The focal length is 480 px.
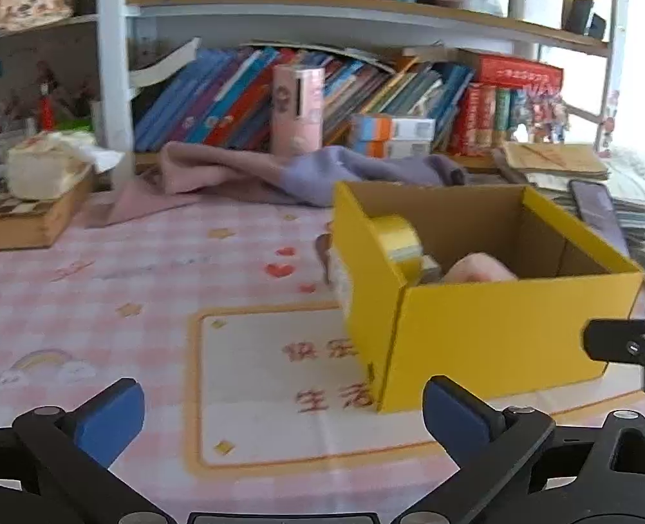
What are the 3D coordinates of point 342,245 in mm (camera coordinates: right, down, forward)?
(19, -16, 473)

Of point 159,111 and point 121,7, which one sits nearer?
point 121,7

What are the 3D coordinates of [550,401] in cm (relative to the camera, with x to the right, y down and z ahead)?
(20.3, 12.1, 37.8)

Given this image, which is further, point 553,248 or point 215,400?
point 553,248

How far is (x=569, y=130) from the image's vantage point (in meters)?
0.915

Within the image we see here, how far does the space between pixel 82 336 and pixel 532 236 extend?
495 millimetres

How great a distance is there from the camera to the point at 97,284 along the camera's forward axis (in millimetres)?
500

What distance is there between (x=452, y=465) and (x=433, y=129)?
70.9 cm

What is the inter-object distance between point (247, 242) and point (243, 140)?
0.303 m

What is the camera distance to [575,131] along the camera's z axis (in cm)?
92.2

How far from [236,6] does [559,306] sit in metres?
0.709

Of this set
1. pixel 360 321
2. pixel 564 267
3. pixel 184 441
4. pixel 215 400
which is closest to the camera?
pixel 184 441

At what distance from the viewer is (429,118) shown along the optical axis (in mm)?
836

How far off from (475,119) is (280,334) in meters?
0.676

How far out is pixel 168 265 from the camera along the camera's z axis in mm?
550

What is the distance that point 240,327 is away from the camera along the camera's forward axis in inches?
17.78

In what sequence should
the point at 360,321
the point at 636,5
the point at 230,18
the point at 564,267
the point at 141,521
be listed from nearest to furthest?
the point at 141,521 → the point at 360,321 → the point at 564,267 → the point at 230,18 → the point at 636,5

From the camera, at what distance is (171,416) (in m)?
0.343

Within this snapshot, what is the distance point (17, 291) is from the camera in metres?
0.469

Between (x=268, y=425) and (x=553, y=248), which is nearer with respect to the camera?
(x=268, y=425)

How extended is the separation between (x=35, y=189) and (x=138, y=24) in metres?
0.497

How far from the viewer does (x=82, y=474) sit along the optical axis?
67 mm

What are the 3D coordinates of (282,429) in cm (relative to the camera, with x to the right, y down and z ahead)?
(-2.9, 12.5, 34.2)
